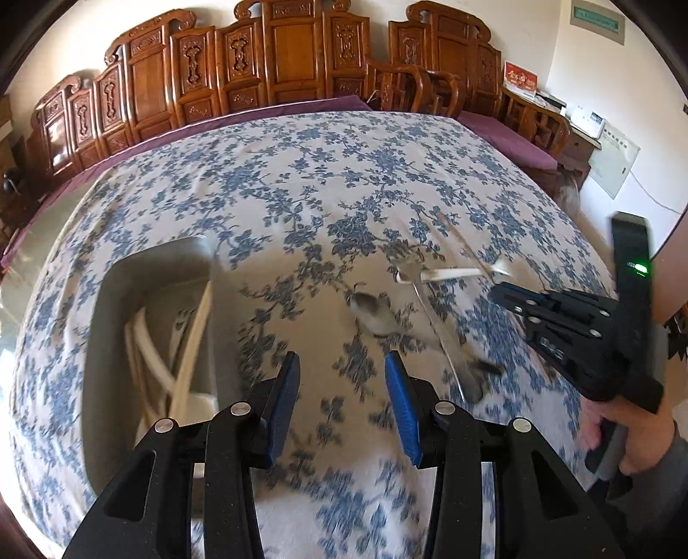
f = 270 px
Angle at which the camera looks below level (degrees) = 52
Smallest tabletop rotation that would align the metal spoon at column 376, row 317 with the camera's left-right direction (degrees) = 42
